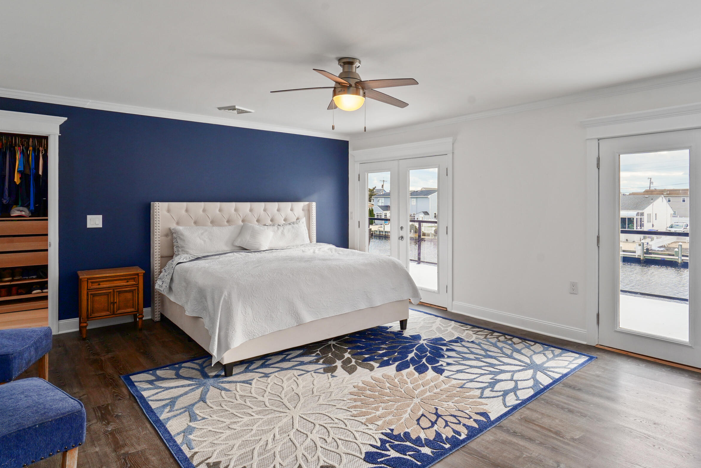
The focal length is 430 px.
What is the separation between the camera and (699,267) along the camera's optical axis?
3308 millimetres

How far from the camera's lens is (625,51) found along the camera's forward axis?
2883mm

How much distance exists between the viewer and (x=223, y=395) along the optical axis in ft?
10.1

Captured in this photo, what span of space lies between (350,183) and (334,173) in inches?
12.6

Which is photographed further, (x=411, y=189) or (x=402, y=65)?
(x=411, y=189)

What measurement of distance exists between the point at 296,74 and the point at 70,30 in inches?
60.2

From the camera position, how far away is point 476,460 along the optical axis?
7.37 feet

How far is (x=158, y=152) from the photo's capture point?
204 inches

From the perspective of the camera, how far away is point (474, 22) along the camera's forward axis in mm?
2516

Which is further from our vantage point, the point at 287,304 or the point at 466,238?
the point at 466,238

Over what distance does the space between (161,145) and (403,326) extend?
3.52 meters

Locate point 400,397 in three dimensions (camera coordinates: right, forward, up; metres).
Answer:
(0.36, 3.00, -1.15)

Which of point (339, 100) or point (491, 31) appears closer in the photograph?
point (491, 31)

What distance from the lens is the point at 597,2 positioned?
2223 millimetres

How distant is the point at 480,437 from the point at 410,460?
1.57ft

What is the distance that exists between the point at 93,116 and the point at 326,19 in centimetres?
343

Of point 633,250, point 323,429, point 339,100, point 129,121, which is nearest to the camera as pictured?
point 323,429

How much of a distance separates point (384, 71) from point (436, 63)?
1.45ft

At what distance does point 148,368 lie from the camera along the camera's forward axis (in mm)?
3636

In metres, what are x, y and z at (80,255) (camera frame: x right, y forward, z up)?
(-2.87, 4.76, -0.22)

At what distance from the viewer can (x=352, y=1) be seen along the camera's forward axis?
2.29 m

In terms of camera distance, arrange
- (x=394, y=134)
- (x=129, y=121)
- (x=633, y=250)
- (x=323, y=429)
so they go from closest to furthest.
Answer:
(x=323, y=429) < (x=633, y=250) < (x=129, y=121) < (x=394, y=134)

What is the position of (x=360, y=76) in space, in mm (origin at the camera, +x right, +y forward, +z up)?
(89, 3559, 1320)
